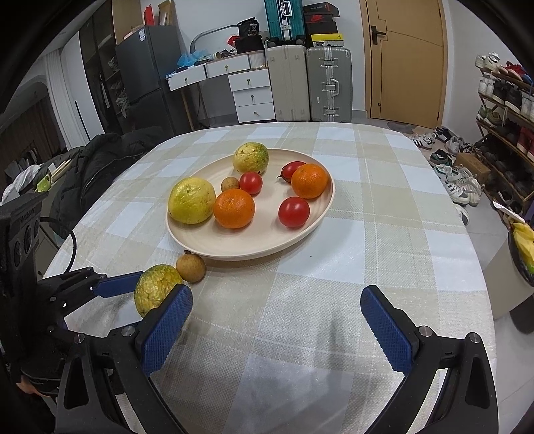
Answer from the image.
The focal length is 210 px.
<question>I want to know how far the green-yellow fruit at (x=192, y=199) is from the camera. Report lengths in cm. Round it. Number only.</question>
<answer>20</answer>
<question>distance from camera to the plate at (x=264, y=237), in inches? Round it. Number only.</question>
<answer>8</answer>
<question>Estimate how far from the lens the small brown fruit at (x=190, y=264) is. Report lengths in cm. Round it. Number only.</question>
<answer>16</answer>
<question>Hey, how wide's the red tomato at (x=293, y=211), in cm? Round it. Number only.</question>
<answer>3</answer>
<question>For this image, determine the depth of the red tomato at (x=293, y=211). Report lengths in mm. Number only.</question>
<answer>190</answer>
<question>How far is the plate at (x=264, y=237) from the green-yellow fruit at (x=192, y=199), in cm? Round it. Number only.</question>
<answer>8</answer>
